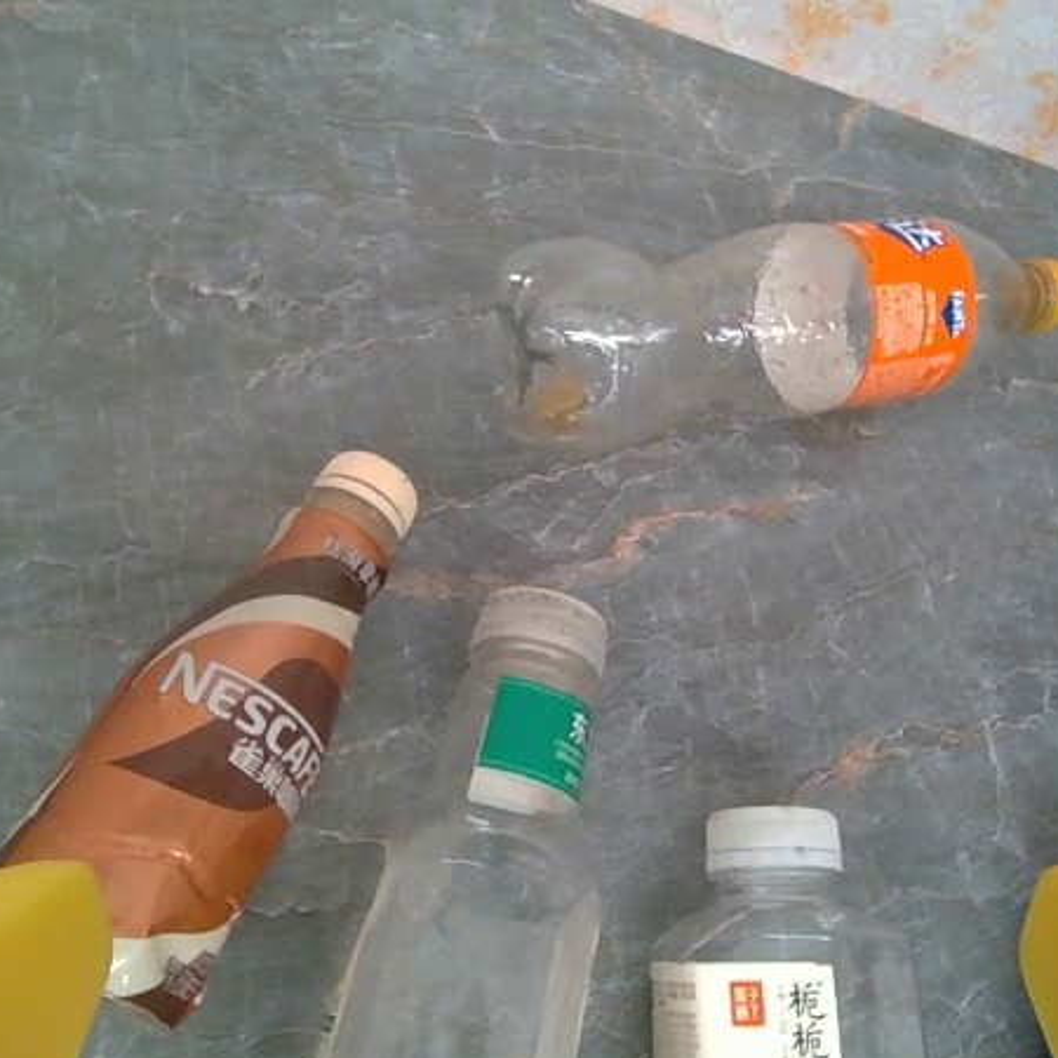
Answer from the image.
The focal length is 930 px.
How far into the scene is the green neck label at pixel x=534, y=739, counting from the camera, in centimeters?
25.1 cm
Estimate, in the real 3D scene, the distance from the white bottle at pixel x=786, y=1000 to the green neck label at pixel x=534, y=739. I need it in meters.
0.096 m
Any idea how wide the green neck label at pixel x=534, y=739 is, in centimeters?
3.0 cm
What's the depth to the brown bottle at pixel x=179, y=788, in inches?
8.3 in
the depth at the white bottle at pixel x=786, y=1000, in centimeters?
24.4 cm
